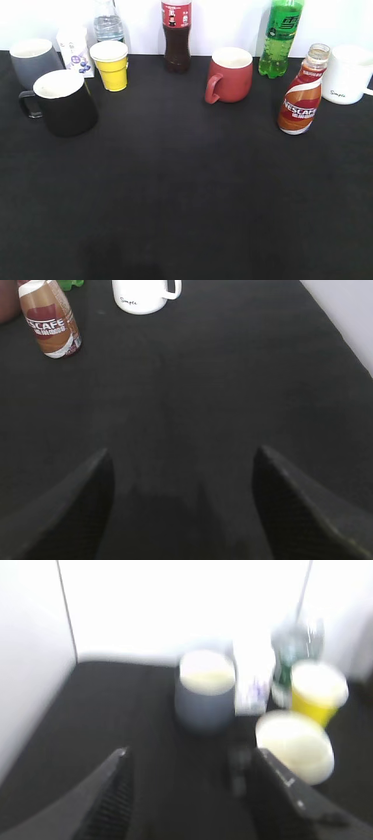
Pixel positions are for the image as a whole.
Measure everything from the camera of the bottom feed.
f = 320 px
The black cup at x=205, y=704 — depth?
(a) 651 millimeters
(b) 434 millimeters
b
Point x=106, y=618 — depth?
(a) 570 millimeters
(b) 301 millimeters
a
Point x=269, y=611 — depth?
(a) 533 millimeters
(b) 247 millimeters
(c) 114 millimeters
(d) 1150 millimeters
a
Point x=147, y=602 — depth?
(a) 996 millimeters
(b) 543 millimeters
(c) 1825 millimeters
b
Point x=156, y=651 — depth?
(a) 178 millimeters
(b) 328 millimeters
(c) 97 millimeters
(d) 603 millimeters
d
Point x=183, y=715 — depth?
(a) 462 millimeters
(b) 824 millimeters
a
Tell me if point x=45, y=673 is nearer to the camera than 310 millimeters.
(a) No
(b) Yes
a
